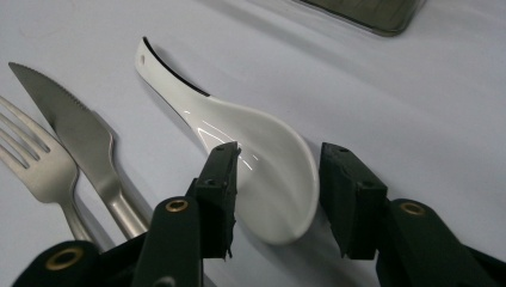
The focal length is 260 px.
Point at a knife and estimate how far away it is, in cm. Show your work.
Location: (81, 130)
Opposite edges: (69, 152), (107, 126)
Span in pixels = sqrt((107 - 69)**2 + (152 - 126)**2) = 46 px
Real span ~ 2.2 cm
Depth = focal length * real span / span in pixels = 260 * 2.2 / 46 = 12.4 cm
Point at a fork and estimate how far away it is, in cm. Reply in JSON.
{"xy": [48, 175], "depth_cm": 12.5}
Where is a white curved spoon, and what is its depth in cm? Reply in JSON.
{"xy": [278, 184], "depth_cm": 9.4}
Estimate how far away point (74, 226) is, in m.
0.110
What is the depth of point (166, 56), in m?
0.150
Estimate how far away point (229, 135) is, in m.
0.107
